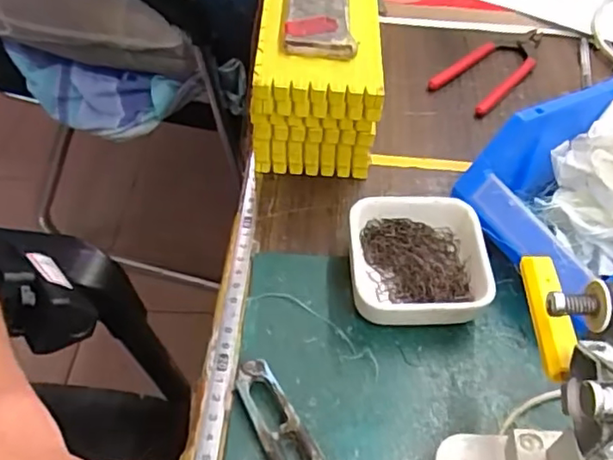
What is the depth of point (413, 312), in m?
0.345
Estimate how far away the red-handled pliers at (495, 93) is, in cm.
53.8
